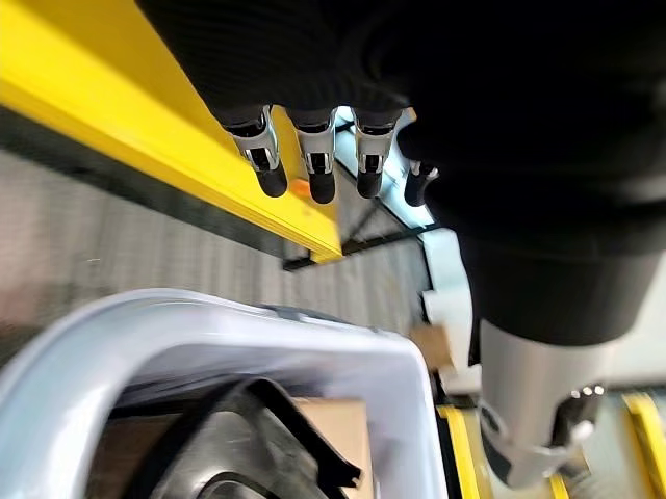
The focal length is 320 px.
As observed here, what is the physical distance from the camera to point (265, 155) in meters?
0.146

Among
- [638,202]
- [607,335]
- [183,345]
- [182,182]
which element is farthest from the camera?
[182,182]

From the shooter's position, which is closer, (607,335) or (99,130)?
(607,335)

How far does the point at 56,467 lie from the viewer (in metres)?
0.093

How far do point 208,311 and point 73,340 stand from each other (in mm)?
49

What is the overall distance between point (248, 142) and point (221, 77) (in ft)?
0.205

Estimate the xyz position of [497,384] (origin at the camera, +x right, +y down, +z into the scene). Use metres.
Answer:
(0.046, 0.034, 0.096)

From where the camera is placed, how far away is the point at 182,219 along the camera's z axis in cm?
65.7

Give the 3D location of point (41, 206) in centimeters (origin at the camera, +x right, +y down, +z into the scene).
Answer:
(-42.8, -8.8, 46.7)

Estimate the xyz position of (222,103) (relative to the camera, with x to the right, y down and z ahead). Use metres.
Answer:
(-0.030, -0.042, 0.083)

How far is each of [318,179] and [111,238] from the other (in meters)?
0.511

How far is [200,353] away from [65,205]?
500 millimetres

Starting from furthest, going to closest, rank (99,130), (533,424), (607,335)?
(99,130) > (533,424) > (607,335)

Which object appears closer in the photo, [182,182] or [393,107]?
[393,107]

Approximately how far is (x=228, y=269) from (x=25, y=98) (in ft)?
1.471

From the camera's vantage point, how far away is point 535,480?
118 mm

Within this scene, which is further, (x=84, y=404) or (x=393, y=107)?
(x=84, y=404)

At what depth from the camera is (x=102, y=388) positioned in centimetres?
10.8

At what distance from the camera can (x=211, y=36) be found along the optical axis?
6.4cm

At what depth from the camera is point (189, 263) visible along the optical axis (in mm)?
648

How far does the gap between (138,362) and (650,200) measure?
0.146 meters

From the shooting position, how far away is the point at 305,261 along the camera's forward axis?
868 millimetres

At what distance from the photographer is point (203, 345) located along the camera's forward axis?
0.476 ft
